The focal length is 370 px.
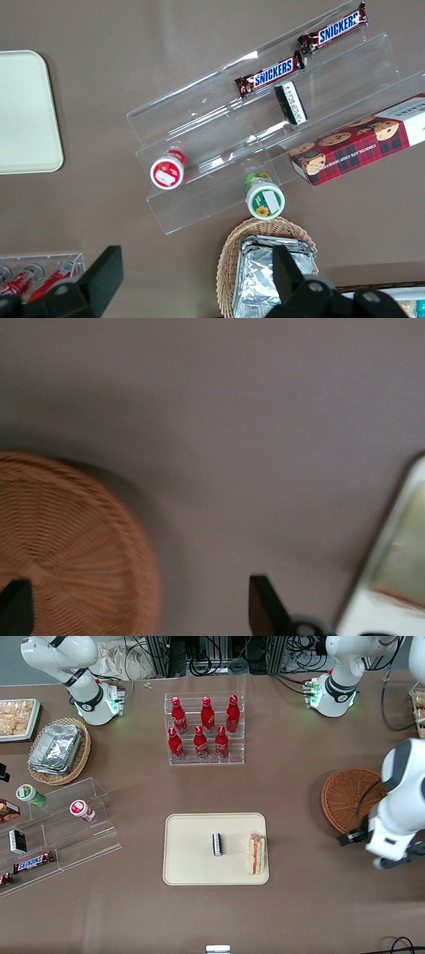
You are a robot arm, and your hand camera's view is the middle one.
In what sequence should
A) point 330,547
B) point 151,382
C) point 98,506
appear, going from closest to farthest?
point 98,506 → point 151,382 → point 330,547

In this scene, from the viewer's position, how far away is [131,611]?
0.42 metres

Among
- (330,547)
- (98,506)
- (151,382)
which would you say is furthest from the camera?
(330,547)

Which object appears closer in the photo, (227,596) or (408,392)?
(408,392)

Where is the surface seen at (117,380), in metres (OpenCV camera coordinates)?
(-0.104, -0.106, 0.395)

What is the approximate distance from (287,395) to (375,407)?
9.6 cm

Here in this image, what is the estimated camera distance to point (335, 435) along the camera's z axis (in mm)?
411

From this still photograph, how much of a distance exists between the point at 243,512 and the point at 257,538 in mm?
35

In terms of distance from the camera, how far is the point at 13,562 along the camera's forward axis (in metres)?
0.42

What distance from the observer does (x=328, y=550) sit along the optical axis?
438 mm

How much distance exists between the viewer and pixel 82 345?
0.39 m

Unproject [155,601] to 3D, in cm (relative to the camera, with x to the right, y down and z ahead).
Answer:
(-6.0, 13.1, 39.4)

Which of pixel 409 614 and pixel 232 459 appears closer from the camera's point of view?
pixel 232 459

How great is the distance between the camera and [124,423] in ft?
1.33

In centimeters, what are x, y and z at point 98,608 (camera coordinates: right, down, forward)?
(-13.5, 15.5, 43.5)

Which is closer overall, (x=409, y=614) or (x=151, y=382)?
(x=151, y=382)

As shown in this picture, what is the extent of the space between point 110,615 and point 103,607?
0.037 ft

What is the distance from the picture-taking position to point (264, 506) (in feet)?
1.40

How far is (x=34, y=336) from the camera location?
0.39 metres

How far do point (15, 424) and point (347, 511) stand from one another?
0.39m

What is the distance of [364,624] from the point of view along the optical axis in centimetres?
45.4

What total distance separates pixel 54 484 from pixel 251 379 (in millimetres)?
246
